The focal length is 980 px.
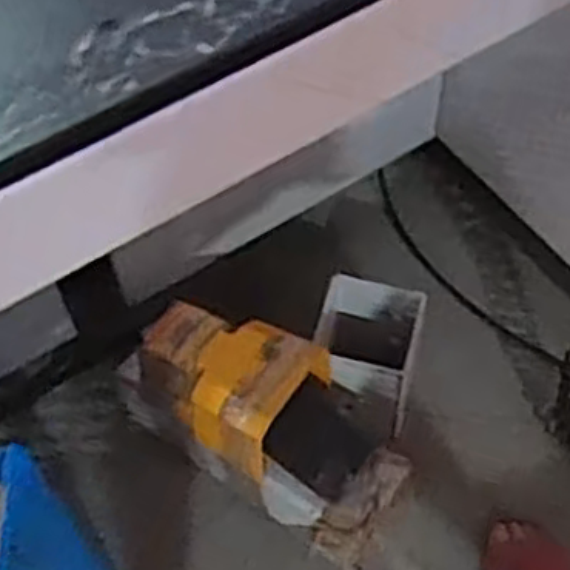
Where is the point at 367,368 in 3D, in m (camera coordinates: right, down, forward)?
(0.101, 0.103, 1.198)

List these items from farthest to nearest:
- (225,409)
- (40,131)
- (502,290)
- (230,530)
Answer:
1. (502,290)
2. (230,530)
3. (225,409)
4. (40,131)

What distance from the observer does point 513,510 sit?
1.29 m

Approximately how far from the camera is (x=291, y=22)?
1.254 ft

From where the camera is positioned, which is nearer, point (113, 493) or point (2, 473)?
point (2, 473)

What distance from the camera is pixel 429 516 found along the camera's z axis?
1.28m

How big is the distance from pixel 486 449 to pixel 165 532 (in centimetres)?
44.3

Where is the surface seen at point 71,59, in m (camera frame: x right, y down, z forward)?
(-0.080, -0.085, 0.378)

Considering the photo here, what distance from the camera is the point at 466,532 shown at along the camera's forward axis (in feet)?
4.17

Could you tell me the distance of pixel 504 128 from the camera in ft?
4.31

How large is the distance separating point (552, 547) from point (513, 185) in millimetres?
503

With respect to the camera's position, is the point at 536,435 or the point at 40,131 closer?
the point at 40,131

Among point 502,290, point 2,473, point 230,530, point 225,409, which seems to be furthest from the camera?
point 502,290

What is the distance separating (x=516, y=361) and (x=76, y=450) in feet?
2.07

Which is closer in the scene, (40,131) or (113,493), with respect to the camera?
(40,131)

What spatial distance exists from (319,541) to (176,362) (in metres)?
0.28

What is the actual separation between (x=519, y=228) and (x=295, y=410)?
556 millimetres

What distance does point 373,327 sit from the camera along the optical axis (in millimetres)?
1344

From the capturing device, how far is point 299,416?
3.630ft

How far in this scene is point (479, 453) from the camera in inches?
52.05

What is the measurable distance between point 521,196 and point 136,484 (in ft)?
2.18

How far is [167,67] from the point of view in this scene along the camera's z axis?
37.3 centimetres

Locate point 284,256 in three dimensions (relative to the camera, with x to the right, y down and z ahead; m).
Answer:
(-0.001, -0.043, 1.485)
